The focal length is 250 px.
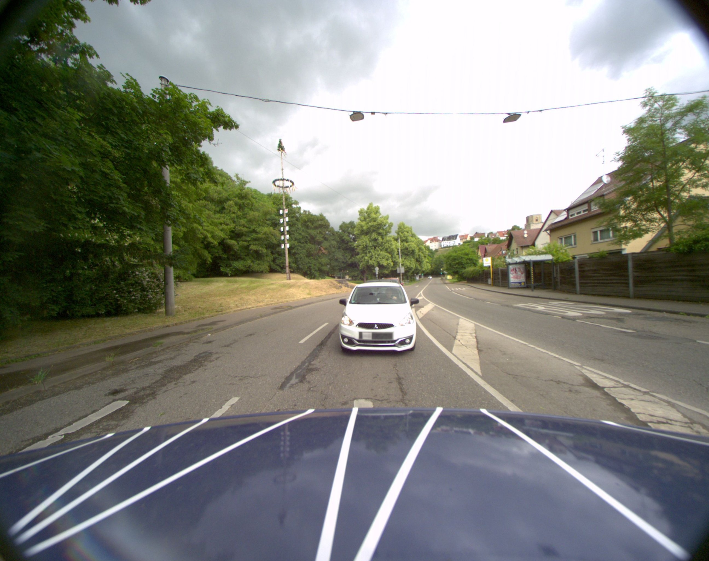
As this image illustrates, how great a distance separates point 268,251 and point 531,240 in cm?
4881

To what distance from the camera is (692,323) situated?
724cm

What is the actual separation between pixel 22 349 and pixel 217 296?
10.5m

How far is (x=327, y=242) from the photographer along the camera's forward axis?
6053 cm

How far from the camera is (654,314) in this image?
28.3 feet

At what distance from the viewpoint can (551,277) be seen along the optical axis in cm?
1922

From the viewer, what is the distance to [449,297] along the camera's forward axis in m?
20.3

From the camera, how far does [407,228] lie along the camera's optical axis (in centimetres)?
6153

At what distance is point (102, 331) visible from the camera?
8051mm

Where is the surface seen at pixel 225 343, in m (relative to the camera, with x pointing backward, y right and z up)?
(-7.07, -3.70, -1.69)

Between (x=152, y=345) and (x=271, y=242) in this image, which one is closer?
(x=152, y=345)

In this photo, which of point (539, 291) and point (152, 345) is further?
point (539, 291)

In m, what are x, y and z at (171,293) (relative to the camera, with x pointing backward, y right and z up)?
(-10.10, -7.50, -0.40)

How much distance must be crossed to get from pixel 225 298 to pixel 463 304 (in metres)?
14.9

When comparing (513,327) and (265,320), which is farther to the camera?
(265,320)

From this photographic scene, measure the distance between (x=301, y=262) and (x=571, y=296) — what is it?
41.1 meters

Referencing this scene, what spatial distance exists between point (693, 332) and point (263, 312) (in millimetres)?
15198

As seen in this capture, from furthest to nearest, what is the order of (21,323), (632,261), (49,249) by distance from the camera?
(632,261) → (49,249) → (21,323)

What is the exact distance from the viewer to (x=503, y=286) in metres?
26.2

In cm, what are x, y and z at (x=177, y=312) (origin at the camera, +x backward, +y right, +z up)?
(-1160, -831, -135)

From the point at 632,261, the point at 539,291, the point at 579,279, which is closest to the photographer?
the point at 632,261

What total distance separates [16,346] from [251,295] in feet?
38.2

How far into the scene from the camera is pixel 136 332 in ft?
26.6
